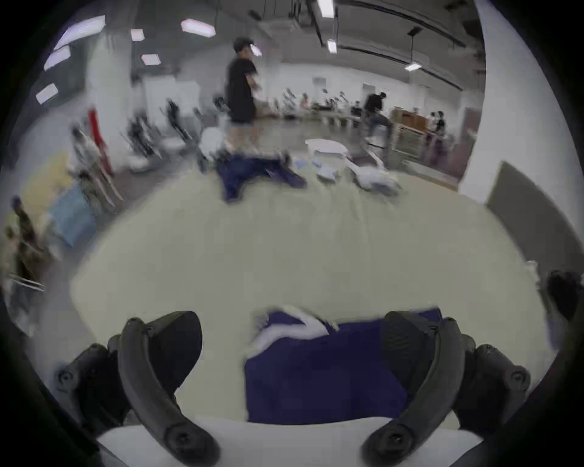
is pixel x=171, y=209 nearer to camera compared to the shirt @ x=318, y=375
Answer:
No
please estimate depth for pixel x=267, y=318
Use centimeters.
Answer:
About 26.7 cm.
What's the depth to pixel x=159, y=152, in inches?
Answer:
Roughly 94.4 in from the viewpoint.
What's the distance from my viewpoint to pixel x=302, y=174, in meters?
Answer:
0.694 m, roughly.
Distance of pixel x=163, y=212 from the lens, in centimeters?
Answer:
That's 53.5 cm.
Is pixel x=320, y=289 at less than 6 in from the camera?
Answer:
No
